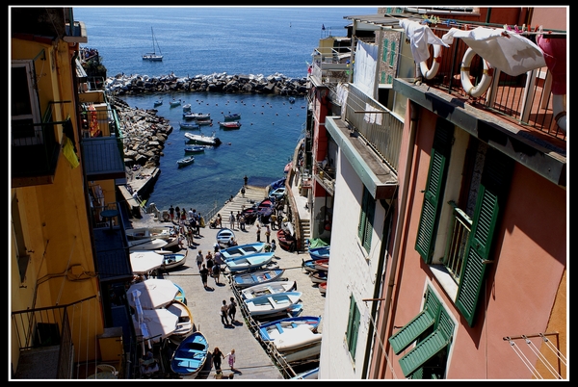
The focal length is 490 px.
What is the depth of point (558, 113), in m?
4.719
